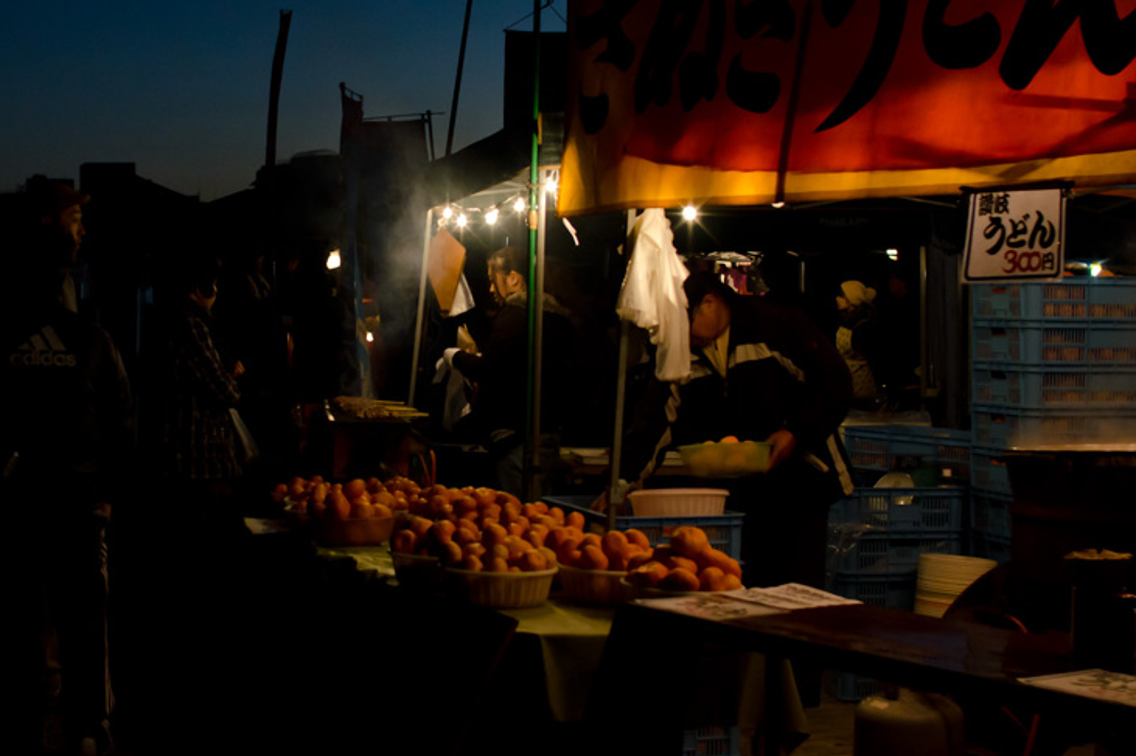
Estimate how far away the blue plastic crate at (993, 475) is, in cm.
744.5
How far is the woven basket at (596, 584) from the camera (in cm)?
430.1
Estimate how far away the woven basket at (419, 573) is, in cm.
452.7
